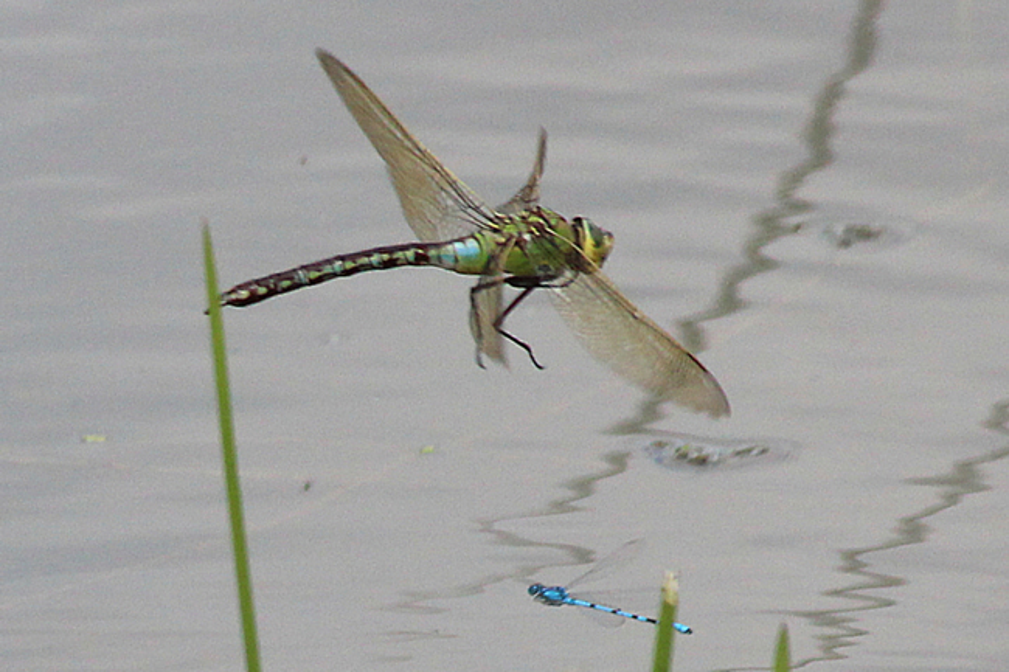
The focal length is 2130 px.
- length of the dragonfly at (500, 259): 0.099 m
